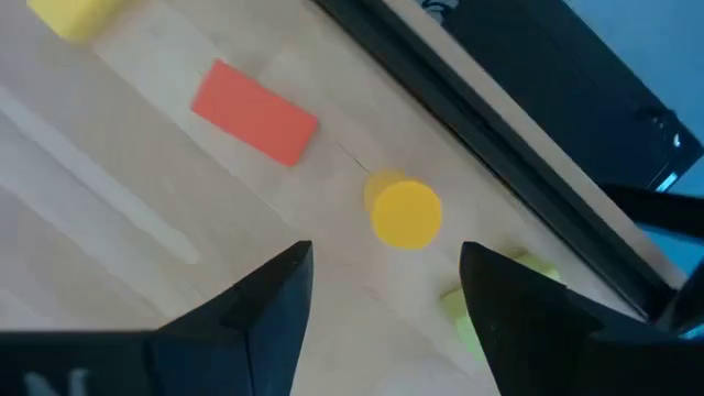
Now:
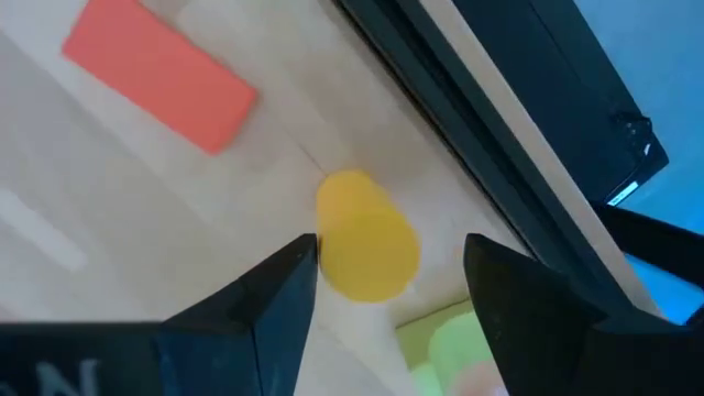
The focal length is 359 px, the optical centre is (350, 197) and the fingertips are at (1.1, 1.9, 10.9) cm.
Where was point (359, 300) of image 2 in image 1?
[397, 246]
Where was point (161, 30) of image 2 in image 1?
[252, 85]
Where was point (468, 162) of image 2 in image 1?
[483, 157]
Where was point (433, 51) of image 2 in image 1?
[437, 71]
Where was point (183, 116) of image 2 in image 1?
[269, 141]
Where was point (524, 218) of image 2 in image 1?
[541, 202]
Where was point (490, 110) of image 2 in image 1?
[488, 110]
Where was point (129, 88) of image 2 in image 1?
[233, 127]
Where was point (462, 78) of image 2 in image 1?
[462, 88]
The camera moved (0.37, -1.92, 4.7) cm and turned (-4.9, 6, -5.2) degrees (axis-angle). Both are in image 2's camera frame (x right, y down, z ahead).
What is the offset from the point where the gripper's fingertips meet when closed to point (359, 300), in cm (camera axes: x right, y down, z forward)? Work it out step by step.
In image 1: (397, 246)
Lens distortion: small
Corrected for the turn = (397, 246) rotated by (4.9, -6, 5.2) degrees = (356, 217)
Disparity in y = 217 - 300 = -83 px
Pixels from centre = 217 - 197 = 20 px
Depth = (focal length * move down - pixels from centre * move ahead) / disparity = (359 * (-1.92) - 20 * 4.7) / (-83) = (-689.28 - 94) / (-83) = -783.28 / (-83) = 9.4 cm
Right of the camera = (x - centre x) * depth / focal length = (359 - 350) * 9.4 / 359 = 0.2 cm
Down from the camera = (y - centre y) * depth / focal length = (300 - 197) * 9.4 / 359 = 2.7 cm
From the fingertips = (right, down, depth) - fingertips = (0.2, 2.7, 9.4) - (1.1, 1.9, 10.9) = (-0.9, 0.8, -1.5) cm
Would closing now pinch that exact spot? yes
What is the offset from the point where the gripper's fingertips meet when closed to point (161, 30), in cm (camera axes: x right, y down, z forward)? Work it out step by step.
In image 1: (252, 85)
Lens distortion: small
Corrected for the turn = (252, 85) rotated by (4.9, -6, 5.2) degrees = (219, 35)
Disparity in x = 219 - 161 = 58 px
Pixels from centre = 219 - 350 = -131 px
Depth = (focal length * move right - pixels from centre * move ahead) / disparity = (359 * 0.37 - (-131) * 4.7) / 58 = (132.83 - (-615.7)) / 58 = 748.53 / 58 = 12.9 cm
Right of the camera = (x - centre x) * depth / focal length = (161 - 350) * 12.9 / 359 = -6.8 cm
Down from the camera = (y - centre y) * depth / focal length = (30 - 197) * 12.9 / 359 = -6.0 cm
From the fingertips = (right, down, depth) - fingertips = (-6.8, -6.0, 12.9) - (1.1, 1.9, 10.9) = (-7.9, -7.9, 2.0) cm
Would closing now pinch that exact spot? no
